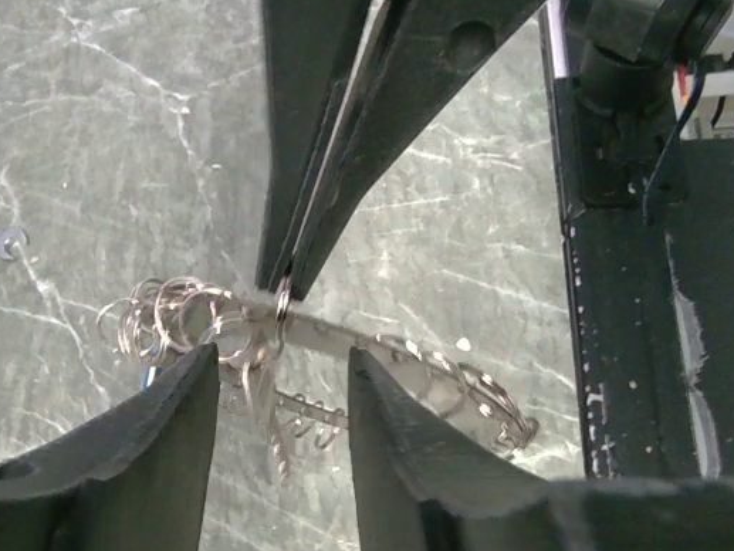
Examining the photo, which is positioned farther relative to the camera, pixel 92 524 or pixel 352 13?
pixel 352 13

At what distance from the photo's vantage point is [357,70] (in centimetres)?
11.2

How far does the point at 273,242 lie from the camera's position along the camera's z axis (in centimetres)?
14.0

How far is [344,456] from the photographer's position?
1.401ft

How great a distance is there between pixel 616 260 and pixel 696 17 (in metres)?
0.158

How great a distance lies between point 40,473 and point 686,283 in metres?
0.443

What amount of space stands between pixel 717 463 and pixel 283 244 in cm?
36.1

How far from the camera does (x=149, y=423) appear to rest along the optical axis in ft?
0.304

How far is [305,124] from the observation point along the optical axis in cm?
11.7

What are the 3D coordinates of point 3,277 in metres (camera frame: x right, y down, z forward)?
(-0.332, 0.002, 0.528)

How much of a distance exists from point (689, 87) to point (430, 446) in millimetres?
504

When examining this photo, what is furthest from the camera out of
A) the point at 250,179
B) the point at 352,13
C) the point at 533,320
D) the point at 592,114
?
the point at 250,179

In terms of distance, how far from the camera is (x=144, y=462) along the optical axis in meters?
0.085

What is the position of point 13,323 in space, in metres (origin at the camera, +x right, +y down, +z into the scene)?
(-0.311, 0.042, 0.509)

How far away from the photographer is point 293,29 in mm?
103

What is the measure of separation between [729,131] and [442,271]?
9.00 inches

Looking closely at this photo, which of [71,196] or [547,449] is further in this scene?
[71,196]

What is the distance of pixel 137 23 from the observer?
615mm

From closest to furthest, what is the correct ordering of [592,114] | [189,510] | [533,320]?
[189,510]
[533,320]
[592,114]

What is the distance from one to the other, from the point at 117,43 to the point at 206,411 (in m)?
0.585

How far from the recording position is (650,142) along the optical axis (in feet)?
1.534

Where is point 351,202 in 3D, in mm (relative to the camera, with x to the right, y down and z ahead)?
(-4, -15, 131)

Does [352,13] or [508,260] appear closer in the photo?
[352,13]
